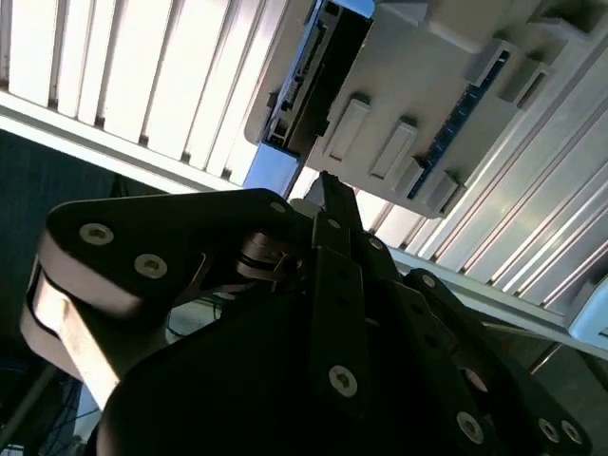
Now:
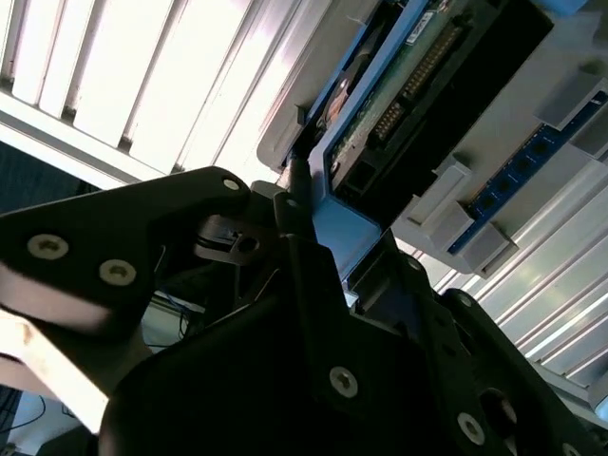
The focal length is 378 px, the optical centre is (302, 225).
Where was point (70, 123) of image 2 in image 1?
[101, 129]
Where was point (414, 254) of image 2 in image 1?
[386, 205]
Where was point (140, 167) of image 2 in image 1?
[156, 156]
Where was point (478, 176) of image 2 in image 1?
[424, 133]
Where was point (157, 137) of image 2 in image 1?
[167, 131]
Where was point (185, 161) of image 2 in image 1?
[191, 148]
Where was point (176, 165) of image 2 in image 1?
[184, 152]
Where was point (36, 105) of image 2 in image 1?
[76, 118]
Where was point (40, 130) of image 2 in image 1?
[80, 136]
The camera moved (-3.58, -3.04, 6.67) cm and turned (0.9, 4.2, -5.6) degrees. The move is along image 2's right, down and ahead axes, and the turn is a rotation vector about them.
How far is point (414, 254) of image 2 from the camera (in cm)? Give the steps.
Same point in image 1: (386, 205)
Lens distortion: small
Corrected for the turn = (386, 205) rotated by (-0.9, -4.2, 5.6) degrees = (359, 218)
Shift in x = 359 − 414 = -55 px
Pixels from centre = 359 − 302 = 57 px
Depth = (focal length × move right − pixels from centre × move ahead) / shift = (378 × (-3.58) − 57 × 6.67) / (-55) = (-1353.24 − 380.19) / (-55) = -1733.43 / (-55) = 31.5 cm
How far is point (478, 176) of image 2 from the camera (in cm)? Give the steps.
Same point in image 1: (424, 133)
Lens distortion: small
Corrected for the turn = (424, 133) rotated by (-0.9, -4.2, 5.6) degrees = (402, 152)
Shift in x = 402 − 478 = -76 px
Pixels from centre = 402 − 302 = 100 px
Depth = (focal length × move right − pixels from centre × move ahead) / shift = (378 × (-3.58) − 100 × 6.67) / (-76) = (-1353.24 − 667) / (-76) = -2020.24 / (-76) = 26.6 cm
